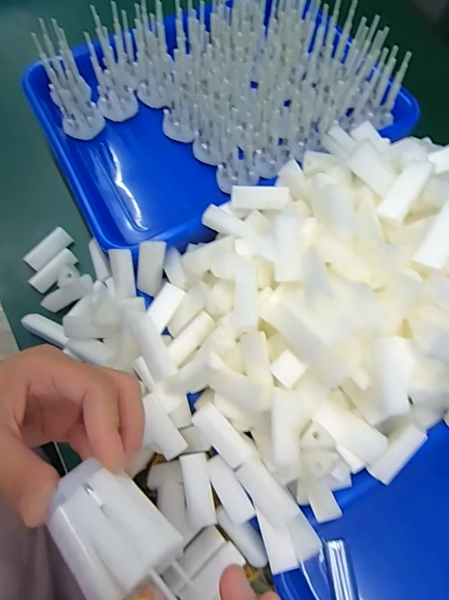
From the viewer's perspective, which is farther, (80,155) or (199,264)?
(80,155)

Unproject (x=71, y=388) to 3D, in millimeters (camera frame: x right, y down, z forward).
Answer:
(-76, 44, 198)

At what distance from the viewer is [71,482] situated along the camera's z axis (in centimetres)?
17.5

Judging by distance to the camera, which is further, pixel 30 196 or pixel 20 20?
pixel 30 196

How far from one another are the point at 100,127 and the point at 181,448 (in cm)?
31.7

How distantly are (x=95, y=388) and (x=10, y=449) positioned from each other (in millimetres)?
46

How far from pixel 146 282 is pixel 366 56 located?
308 mm

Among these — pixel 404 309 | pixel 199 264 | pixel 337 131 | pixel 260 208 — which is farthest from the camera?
pixel 337 131

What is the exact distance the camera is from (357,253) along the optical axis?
27.1 centimetres

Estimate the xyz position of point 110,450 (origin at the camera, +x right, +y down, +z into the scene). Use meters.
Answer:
(-0.053, 0.070, 0.185)

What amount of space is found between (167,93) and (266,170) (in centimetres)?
13.3

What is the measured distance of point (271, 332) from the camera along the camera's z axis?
0.287 m

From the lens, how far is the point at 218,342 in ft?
0.887

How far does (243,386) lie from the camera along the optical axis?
0.844 ft

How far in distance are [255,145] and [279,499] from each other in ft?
1.008

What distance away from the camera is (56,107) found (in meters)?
0.408

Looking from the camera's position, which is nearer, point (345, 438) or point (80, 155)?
point (345, 438)

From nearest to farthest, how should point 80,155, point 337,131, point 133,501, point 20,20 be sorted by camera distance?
point 133,501
point 337,131
point 80,155
point 20,20

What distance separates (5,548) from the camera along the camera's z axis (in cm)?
27.7

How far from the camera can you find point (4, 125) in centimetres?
72.4

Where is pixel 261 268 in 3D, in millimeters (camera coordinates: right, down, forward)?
(27, -23, 288)

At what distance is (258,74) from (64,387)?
1.260 feet

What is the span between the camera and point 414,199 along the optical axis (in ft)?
0.891
